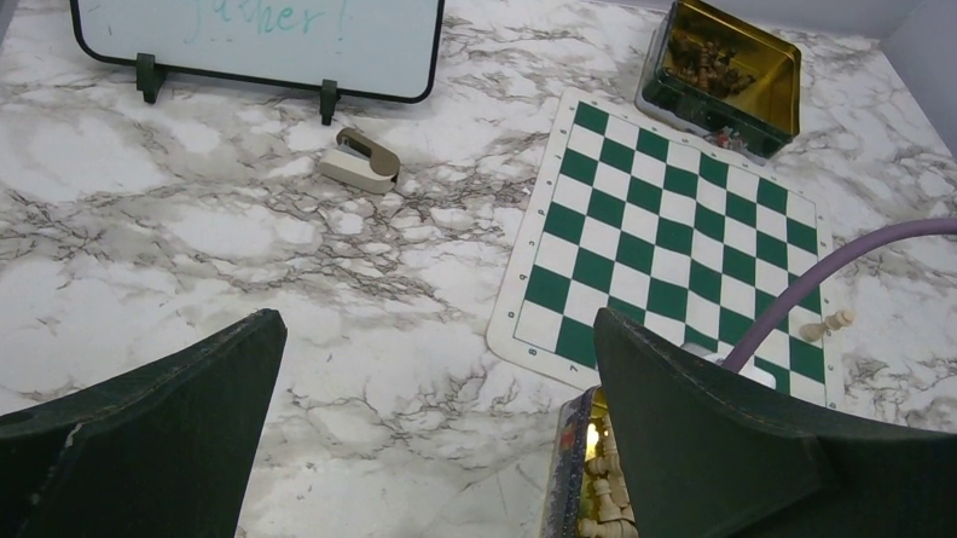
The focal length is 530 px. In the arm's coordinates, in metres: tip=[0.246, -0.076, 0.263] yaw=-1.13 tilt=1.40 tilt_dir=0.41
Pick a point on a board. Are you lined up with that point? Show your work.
Board: pixel (289, 21)
Where the gripper would land if it went straight down: (368, 460)
Offset right in the image ≈ -0.103 m
Offset up in the image ≈ 0.338 m
Image right, in the arm's axes = (cos(yaw), sin(yaw)) = (cos(-1.13), sin(-1.13)) = (0.427, -0.904)
Image up, in the arm's axes = (-sin(yaw), cos(yaw)) = (0.904, 0.427)
Move = offset right × image right + offset up × image up = -0.103 × (0.427, -0.904) + 0.338 × (0.904, 0.427) = (0.262, 0.237) m
Target = tip + move = (0.246, -0.076) + (0.262, 0.237) = (0.508, 0.161) m
Distance to move = √(0.262² + 0.237²) = 0.353 m
Lined up (within 0.02 m)? 0.353 ≥ 0.02, so no
